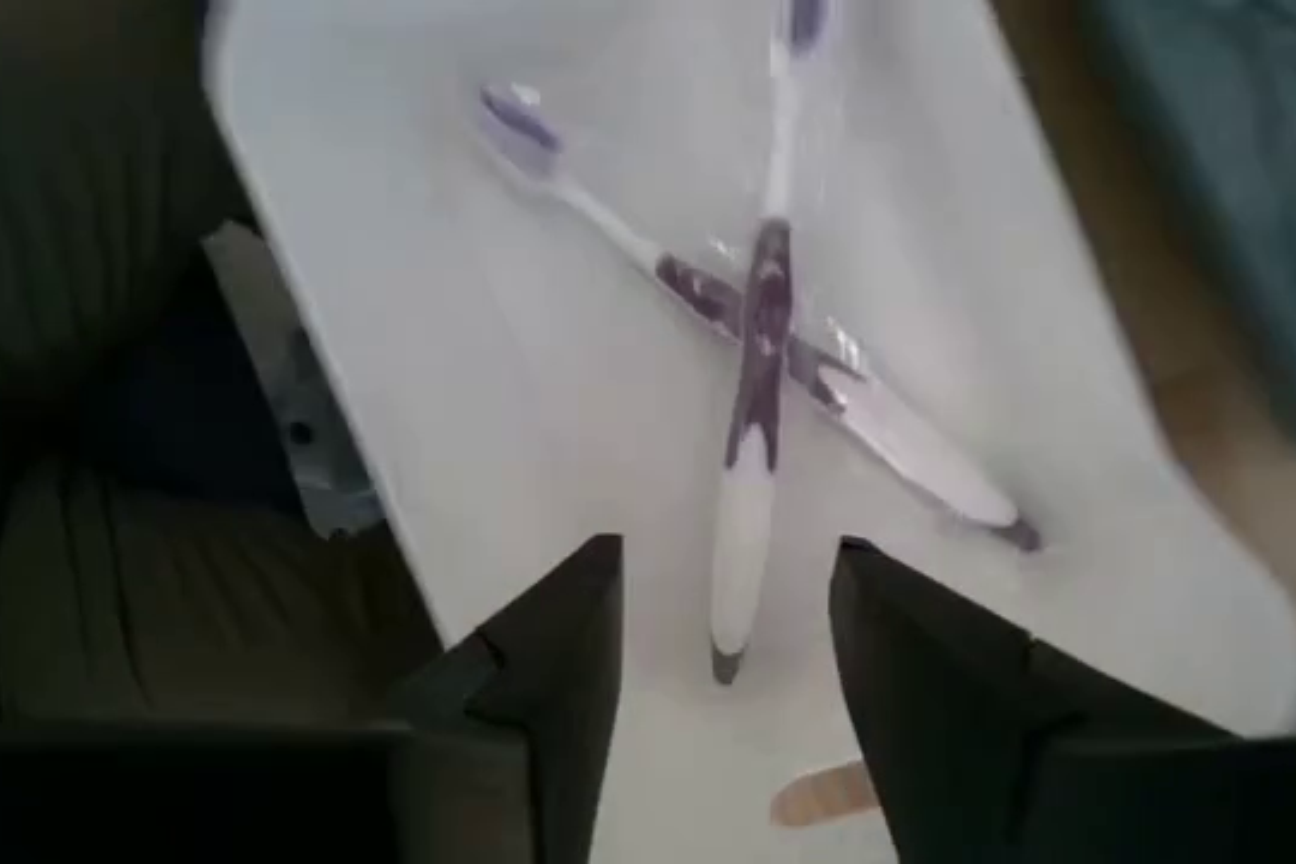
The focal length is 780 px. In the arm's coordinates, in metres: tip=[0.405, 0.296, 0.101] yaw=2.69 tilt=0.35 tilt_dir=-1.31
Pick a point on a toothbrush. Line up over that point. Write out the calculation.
Toothbrush: at (850, 394)
Spot straight below the gripper: (781, 472)
Error right in the image: about 0.017 m
Error up in the image: about 0.020 m
Image right, in the arm's axes = (cos(yaw), sin(yaw)) = (cos(2.69), sin(2.69)) = (-0.900, 0.436)
Image up, in the arm's axes = (-sin(yaw), cos(yaw)) = (-0.436, -0.900)
Move = error right * image right + error up * image up = 0.017 * (-0.900, 0.436) + 0.020 * (-0.436, -0.900) = (-0.024, -0.011) m
Goal = tip + move = (0.405, 0.296) + (-0.024, -0.011) = (0.381, 0.285) m
Distance to move = sqrt((-0.024)^2 + (-0.011)^2) = 0.026 m
Lined up to begin with (within 0.02 m)? 0.026 >= 0.02, so no
